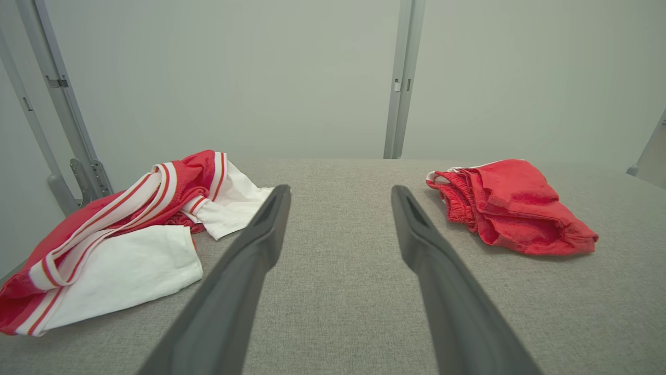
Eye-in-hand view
Operator: Where along the depth axis is pixel (520, 219), counting from the camera? I need it in inches.
Robot: 11.6 inches
Operator: What depth does the camera see the crumpled red-and-white striped garment at (118, 230) at? I need it in inches.
Robot: 10.3 inches
Operator: Please give distance of the crumpled red-and-white striped garment at (118, 230) from pixel (202, 64). I need it in inches.
Robot: 24.6 inches
Operator: What's the range from the camera to pixel (65, 130)? I need it in inches.
Robot: 30.6 inches
